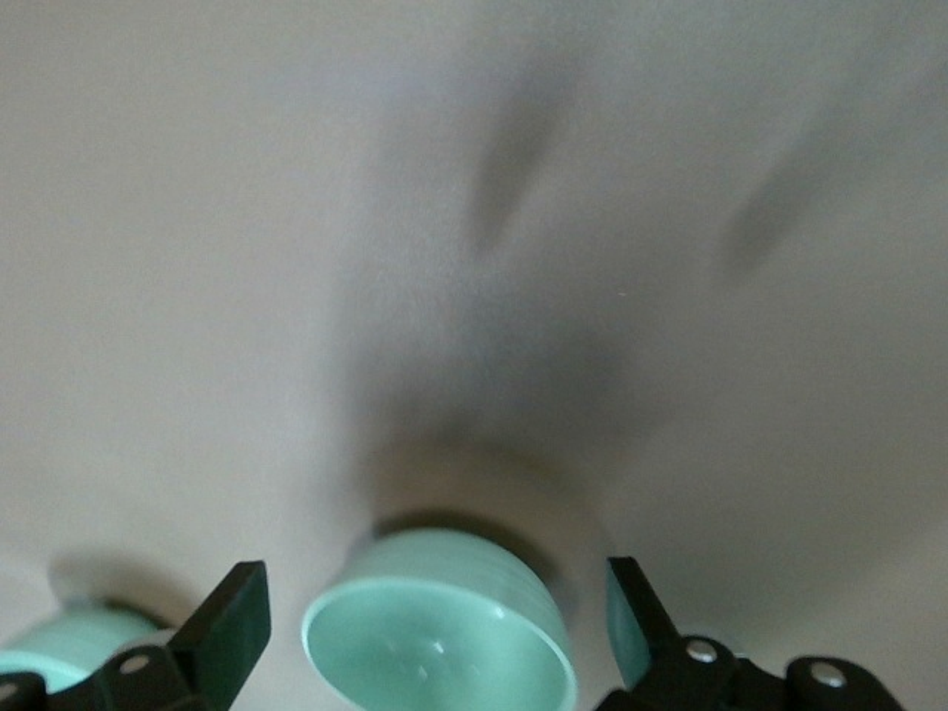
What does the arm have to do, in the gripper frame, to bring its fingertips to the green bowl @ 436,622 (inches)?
Left by 0.4 in / down by 3.8 in / forward by 5.1 in.
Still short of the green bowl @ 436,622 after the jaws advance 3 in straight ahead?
Yes.
